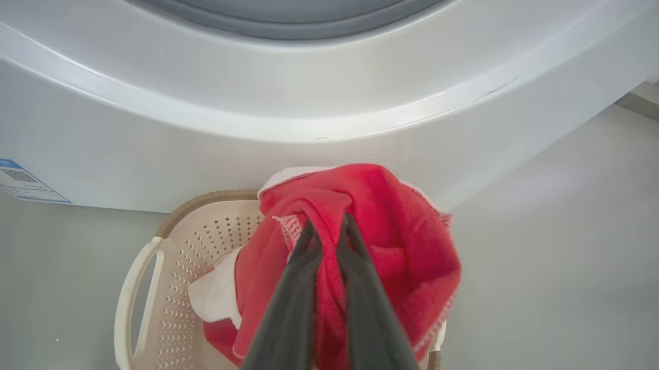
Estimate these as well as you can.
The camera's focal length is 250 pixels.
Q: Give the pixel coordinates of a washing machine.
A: (309, 103)
